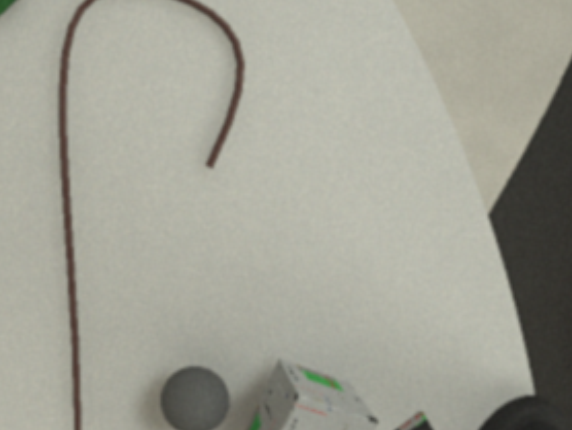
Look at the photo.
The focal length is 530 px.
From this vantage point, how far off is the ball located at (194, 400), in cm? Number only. 26.6
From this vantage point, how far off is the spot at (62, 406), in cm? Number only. 28.8
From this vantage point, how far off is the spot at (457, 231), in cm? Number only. 33.0
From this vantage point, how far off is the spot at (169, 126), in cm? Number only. 28.8
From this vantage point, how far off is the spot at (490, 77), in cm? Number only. 32.9
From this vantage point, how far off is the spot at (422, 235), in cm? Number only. 32.5
